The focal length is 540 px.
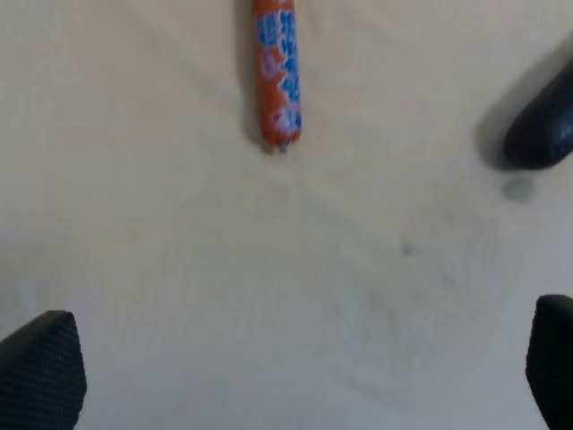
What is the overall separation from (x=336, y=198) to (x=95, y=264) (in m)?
0.16

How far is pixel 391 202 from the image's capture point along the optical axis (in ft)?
1.24

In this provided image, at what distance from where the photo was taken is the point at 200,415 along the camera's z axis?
13.40 inches

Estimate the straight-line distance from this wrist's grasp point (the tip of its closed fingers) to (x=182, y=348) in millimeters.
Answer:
243

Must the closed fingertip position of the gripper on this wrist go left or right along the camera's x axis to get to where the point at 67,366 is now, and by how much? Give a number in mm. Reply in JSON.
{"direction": "left", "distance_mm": 49}

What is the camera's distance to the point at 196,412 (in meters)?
0.34

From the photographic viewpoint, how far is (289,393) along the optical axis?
34.9cm

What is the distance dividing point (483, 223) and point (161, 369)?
23.6cm

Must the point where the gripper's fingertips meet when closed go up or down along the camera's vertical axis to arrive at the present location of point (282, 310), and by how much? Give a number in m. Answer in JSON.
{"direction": "down", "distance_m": 0.034}

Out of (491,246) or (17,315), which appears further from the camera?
(491,246)

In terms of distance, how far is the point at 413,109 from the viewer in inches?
15.30

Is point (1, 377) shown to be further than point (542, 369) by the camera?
No

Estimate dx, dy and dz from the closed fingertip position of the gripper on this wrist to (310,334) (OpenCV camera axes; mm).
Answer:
(10, 50, 236)

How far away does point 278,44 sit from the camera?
0.35 meters

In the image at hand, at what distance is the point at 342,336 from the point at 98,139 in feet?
0.67

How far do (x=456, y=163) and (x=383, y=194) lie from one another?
0.06 metres

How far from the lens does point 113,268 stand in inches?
13.70

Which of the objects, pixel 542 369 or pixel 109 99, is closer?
pixel 542 369

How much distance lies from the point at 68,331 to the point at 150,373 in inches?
9.52

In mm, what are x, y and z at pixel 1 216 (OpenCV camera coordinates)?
(-180, 0, 345)

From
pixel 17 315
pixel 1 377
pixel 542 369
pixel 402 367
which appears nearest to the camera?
pixel 1 377

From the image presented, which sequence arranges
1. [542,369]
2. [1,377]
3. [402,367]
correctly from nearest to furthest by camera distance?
[1,377] < [542,369] < [402,367]

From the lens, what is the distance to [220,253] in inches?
14.08

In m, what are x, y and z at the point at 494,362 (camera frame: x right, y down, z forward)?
(0.137, 0.098, 0.368)

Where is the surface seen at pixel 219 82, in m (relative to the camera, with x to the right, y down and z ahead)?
(-0.047, -0.091, 0.375)

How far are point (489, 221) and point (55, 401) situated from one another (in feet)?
1.09

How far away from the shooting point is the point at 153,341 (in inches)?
13.55
